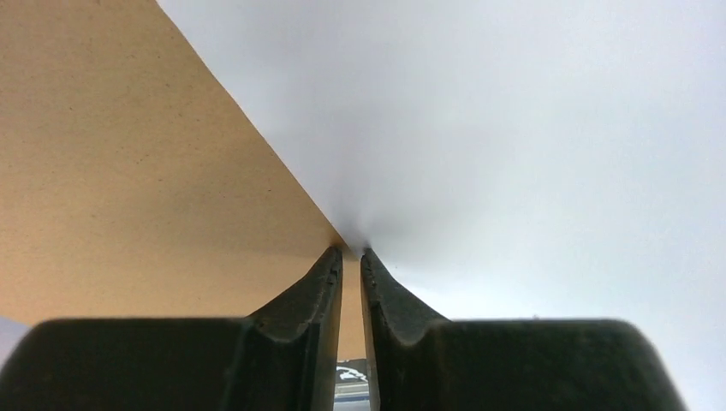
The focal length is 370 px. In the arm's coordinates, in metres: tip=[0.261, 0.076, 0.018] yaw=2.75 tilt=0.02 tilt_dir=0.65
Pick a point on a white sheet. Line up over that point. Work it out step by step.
White sheet: pixel (492, 132)
Where the gripper would land: (350, 252)
Offset right in the image ≈ 0.041 m
Offset up in the image ≈ 0.061 m
Image right, in the arm's axes = (cos(yaw), sin(yaw)) = (cos(2.75), sin(2.75)) = (-0.924, 0.382)
Image up, in the arm's axes = (-sin(yaw), cos(yaw)) = (-0.382, -0.924)
Move = offset right × image right + offset up × image up = 0.041 × (-0.924, 0.382) + 0.061 × (-0.382, -0.924) = (-0.061, -0.041) m
Goal = tip + move = (0.261, 0.076) + (-0.061, -0.041) = (0.200, 0.035) m
Distance to move = √((-0.061)² + (-0.041)²) = 0.073 m
Lined up before moving (within 0.02 m)? 0.073 ≥ 0.02, so no
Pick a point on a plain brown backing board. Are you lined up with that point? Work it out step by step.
Plain brown backing board: pixel (162, 220)
Where the gripper would land: (350, 252)
Offset right in the image ≈ -0.070 m
Offset up in the image ≈ 0.018 m
Image right, in the arm's axes = (cos(yaw), sin(yaw)) = (cos(2.75), sin(2.75)) = (-0.924, 0.382)
Image up, in the arm's axes = (-sin(yaw), cos(yaw)) = (-0.382, -0.924)
Move = offset right × image right + offset up × image up = -0.070 × (-0.924, 0.382) + 0.018 × (-0.382, -0.924) = (0.058, -0.043) m
Goal = tip + move = (0.261, 0.076) + (0.058, -0.043) = (0.319, 0.033) m
Distance to move = √(0.058² + (-0.043)²) = 0.072 m
Lined up (within 0.02 m)? 0.072 ≥ 0.02, so no
